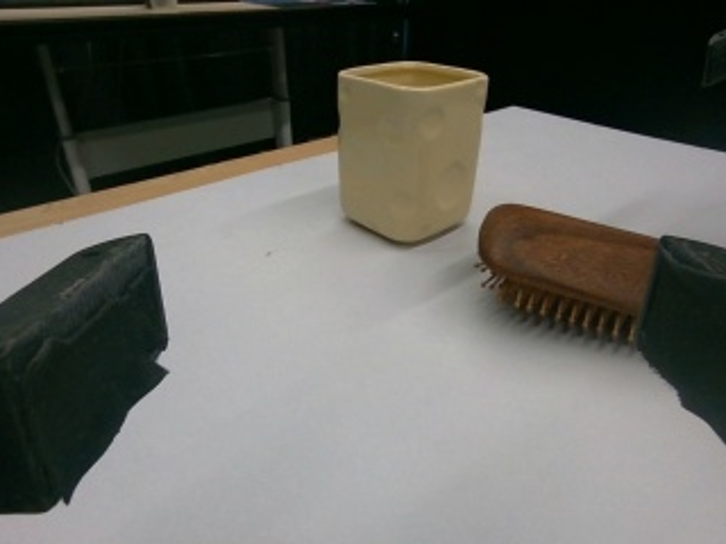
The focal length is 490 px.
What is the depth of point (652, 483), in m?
0.194
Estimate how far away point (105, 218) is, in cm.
38.9
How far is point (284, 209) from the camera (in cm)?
41.0
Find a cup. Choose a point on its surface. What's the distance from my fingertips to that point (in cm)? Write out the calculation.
Where the fingertips would meet: pixel (389, 250), depth ≈ 10.8 cm
Cup: pixel (409, 103), depth ≈ 29.5 cm
Forward = object depth - fingertip depth = 29.5 - 10.8 = 18.7 cm
Right of the fingertips ≈ 2.0 cm
Down from the fingertips ≈ -9.7 cm
Straight-line distance = √(forward² + right² + down²) = √(18.7² + 2.0² + (-9.7)²) = 21.2 cm
